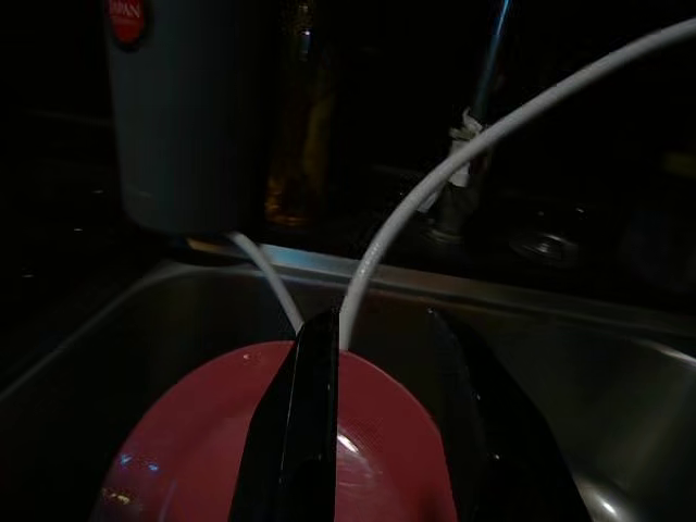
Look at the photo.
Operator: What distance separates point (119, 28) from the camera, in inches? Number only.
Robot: 12.0
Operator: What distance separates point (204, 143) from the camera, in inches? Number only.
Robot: 13.5
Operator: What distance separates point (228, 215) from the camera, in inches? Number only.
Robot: 15.2
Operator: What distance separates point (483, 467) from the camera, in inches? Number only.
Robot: 2.6
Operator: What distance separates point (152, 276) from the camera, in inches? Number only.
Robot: 14.3
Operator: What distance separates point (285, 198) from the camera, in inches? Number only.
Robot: 16.5
